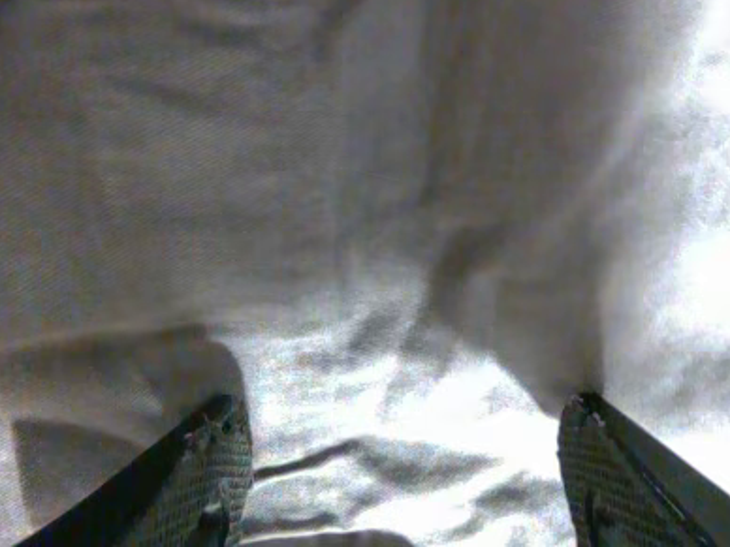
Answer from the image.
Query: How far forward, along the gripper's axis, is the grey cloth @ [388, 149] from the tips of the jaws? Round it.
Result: 2 centimeters
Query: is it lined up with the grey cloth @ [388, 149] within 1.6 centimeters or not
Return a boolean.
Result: false
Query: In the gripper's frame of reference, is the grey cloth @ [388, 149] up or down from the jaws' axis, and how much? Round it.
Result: 4 centimeters up
